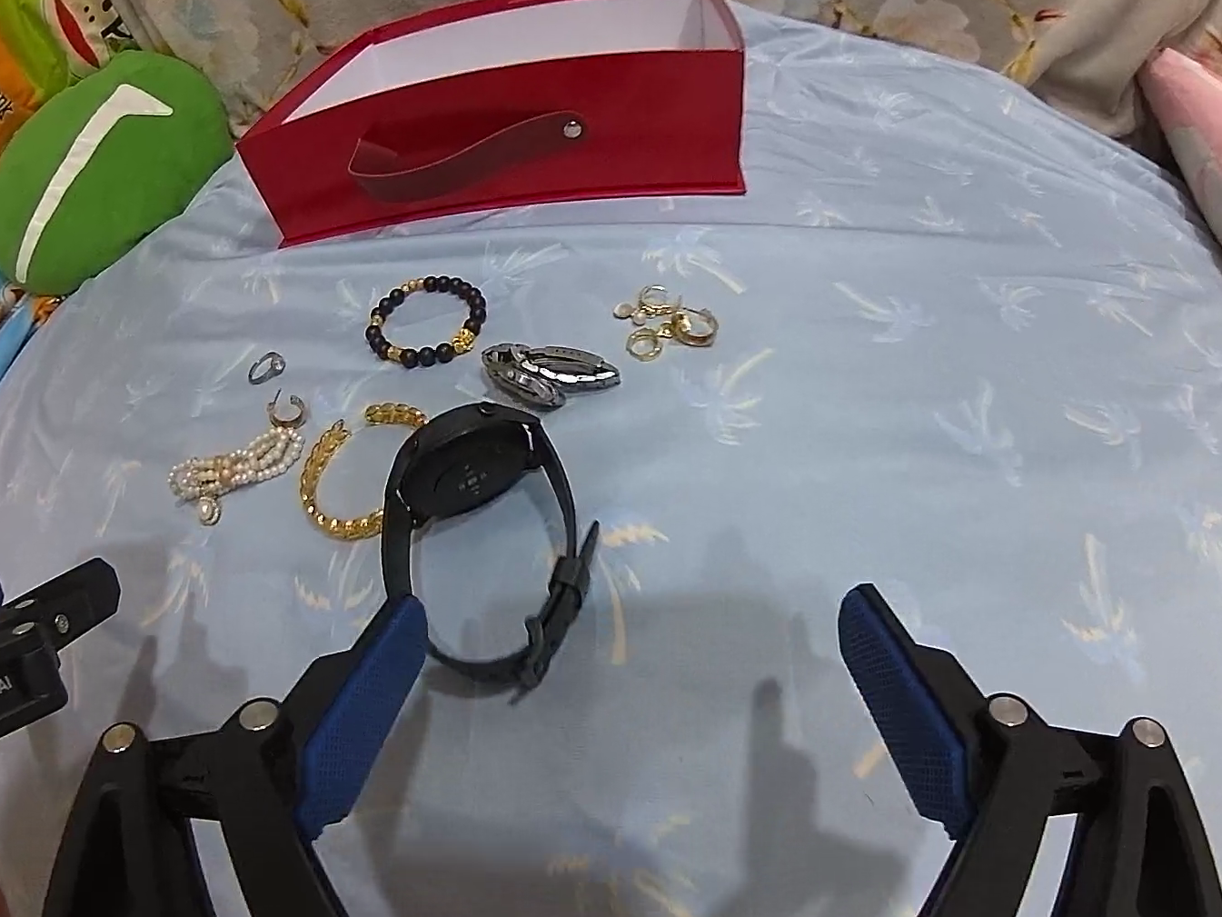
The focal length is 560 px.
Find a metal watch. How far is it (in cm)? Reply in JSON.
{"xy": [550, 373], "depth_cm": 21.0}
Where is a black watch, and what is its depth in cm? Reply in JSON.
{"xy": [486, 525], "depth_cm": 18.2}
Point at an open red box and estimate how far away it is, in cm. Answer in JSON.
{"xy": [503, 136], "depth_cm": 26.8}
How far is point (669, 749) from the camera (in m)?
0.14
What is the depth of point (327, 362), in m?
0.24
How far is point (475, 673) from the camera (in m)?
0.14
